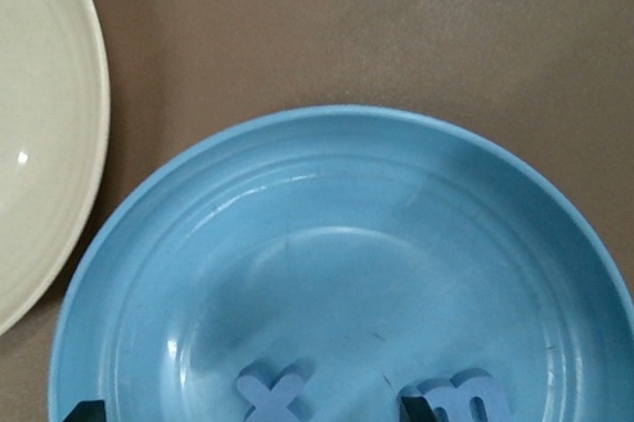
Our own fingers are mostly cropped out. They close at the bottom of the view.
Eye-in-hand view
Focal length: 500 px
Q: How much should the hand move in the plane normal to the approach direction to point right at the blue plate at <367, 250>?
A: right by 0.041 m, up by 0.048 m
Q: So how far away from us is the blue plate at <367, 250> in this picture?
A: 0.182 m
